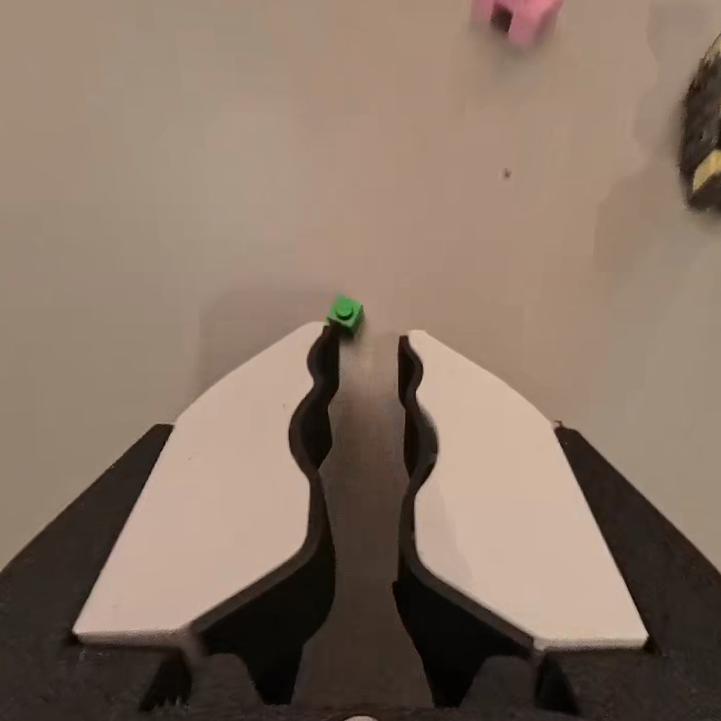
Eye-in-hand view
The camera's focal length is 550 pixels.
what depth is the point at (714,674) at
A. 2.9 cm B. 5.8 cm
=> B.
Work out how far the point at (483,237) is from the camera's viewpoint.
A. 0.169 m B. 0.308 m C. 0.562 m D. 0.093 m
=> A.
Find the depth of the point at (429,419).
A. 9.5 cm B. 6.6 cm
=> A.
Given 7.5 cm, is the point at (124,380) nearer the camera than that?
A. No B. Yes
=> A.
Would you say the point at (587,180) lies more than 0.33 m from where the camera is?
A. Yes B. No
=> B.
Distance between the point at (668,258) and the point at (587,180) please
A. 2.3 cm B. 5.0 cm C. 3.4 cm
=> C.
